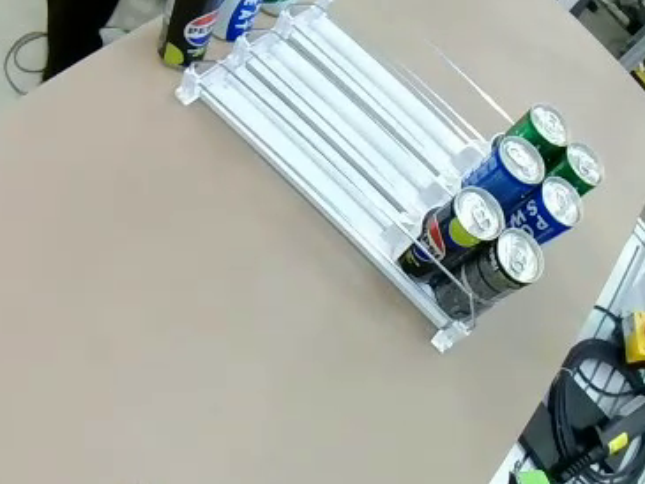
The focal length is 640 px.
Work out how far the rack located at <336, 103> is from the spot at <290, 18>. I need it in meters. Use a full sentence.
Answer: Measured point to point, the rack located at <336, 103> and the spot at <290, 18> are 0.120 meters apart.
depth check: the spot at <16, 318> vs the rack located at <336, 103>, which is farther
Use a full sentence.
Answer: As for the spot at <16, 318> and the rack located at <336, 103>, the farther away is the rack located at <336, 103>.
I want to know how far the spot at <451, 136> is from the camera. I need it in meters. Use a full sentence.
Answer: The spot at <451, 136> appears at a camera distance of 0.754 meters.
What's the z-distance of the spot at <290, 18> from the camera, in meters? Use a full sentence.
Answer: Measured from the camera, the spot at <290, 18> is 0.721 meters away.
